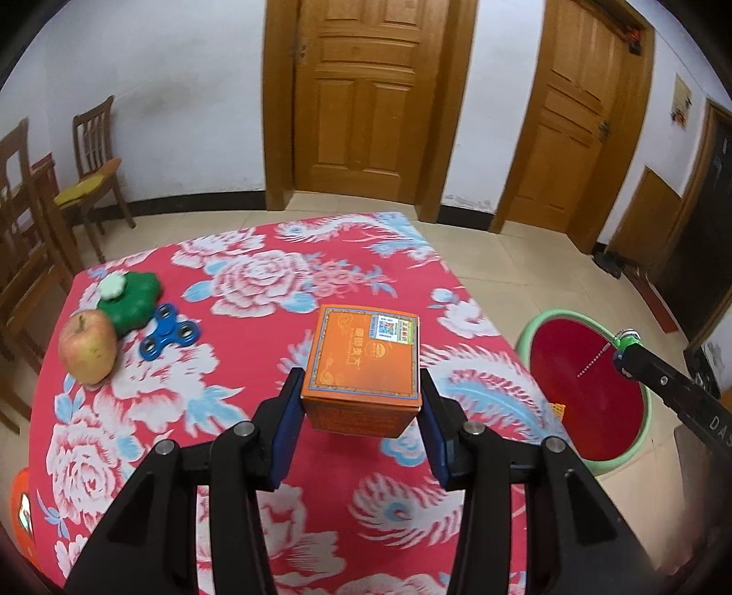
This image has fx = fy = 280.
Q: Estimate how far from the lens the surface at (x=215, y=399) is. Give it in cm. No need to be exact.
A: 20 centimetres
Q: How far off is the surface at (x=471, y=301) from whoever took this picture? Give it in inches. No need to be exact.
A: 12 inches
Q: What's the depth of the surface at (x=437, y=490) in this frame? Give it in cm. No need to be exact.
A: 16 centimetres
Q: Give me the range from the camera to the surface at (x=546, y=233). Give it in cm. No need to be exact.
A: 172 centimetres
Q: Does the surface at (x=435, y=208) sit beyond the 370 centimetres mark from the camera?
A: no
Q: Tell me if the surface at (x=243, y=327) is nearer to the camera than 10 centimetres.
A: no
